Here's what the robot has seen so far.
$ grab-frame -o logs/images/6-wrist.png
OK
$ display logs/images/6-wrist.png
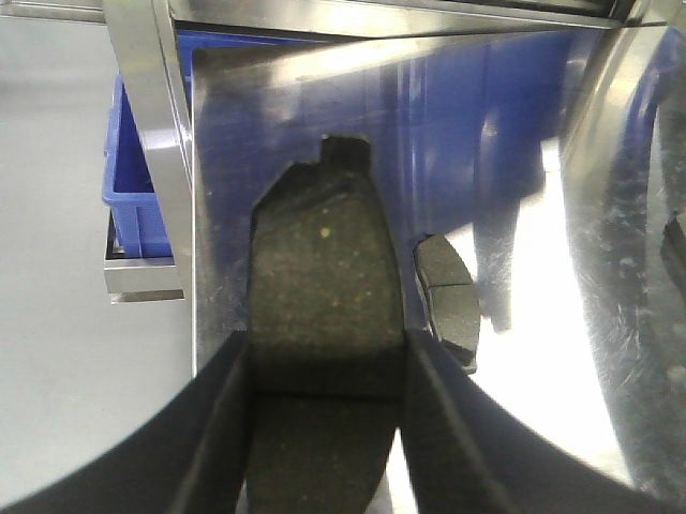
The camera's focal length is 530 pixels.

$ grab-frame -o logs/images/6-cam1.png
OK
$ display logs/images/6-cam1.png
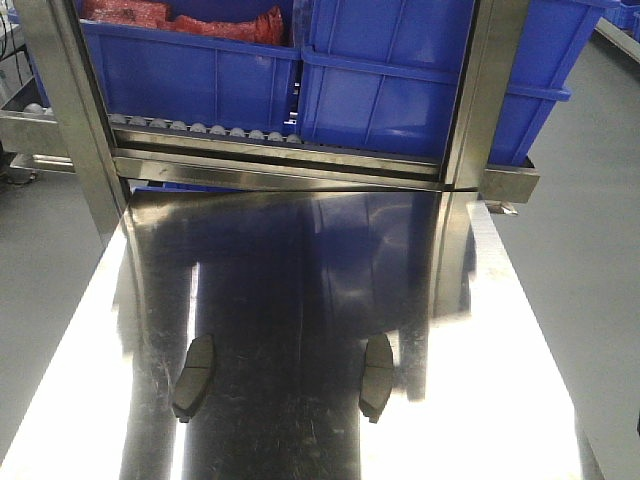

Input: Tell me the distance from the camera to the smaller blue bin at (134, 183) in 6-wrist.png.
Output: 1.006m.
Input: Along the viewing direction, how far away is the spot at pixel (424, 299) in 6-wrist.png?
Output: 0.381m.
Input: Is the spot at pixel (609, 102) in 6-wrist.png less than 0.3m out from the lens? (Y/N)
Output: N.
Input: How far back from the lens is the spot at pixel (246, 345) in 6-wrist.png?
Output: 0.109m.
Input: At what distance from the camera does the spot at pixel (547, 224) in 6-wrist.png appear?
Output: 0.439m.
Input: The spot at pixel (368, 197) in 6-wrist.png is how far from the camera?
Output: 0.111m.
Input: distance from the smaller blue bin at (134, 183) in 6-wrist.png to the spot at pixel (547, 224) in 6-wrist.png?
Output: 0.792m.
